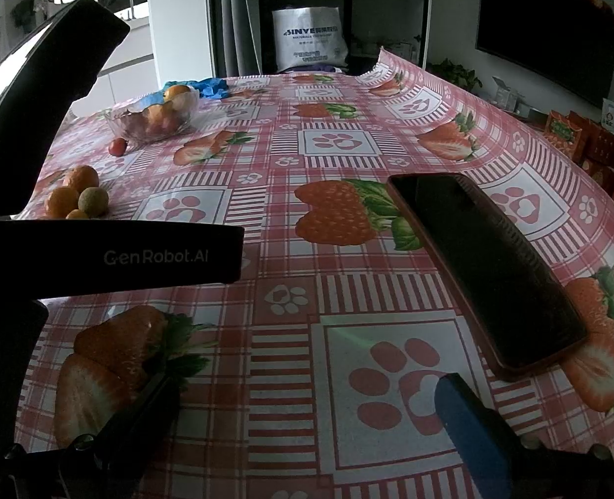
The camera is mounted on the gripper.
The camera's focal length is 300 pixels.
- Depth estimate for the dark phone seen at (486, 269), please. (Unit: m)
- That's 0.143 metres.
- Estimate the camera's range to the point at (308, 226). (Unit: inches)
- Its depth is about 7.2 inches.
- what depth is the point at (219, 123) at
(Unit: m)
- The point at (219, 123) sits about 0.347 metres away.
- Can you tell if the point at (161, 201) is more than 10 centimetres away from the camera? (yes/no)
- Yes
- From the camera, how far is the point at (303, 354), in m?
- Estimated at 0.120 metres.
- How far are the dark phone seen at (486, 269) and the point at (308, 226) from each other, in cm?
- That's roughly 10.7 centimetres.
